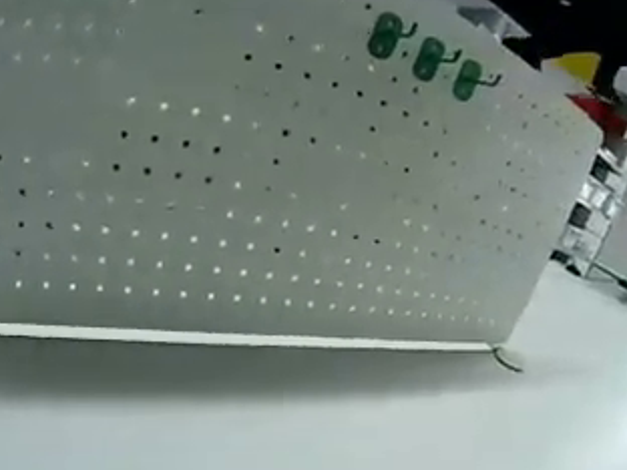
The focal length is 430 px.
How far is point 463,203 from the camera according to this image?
0.449 m

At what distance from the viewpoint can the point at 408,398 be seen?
0.394 meters

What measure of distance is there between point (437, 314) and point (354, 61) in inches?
12.45

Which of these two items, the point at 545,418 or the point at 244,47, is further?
the point at 545,418

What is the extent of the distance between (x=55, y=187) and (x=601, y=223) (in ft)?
15.243

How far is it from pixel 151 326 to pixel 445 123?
337mm

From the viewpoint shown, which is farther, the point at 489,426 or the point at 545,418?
the point at 545,418

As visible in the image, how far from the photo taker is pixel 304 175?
37.2 centimetres

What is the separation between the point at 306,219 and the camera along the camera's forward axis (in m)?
0.389

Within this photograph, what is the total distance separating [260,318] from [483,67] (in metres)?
0.337

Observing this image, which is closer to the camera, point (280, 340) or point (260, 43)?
point (260, 43)

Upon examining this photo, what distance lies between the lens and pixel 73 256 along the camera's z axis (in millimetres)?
317

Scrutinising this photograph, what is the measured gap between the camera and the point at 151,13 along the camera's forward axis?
274mm

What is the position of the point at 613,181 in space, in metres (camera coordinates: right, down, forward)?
(3.078, -0.748, 3.683)

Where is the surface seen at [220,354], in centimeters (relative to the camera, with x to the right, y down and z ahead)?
(-9.0, 10.7, 38.2)

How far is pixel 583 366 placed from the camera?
24.98 inches

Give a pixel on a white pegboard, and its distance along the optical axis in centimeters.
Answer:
(246,143), 34.3 centimeters

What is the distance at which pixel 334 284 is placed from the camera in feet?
1.399
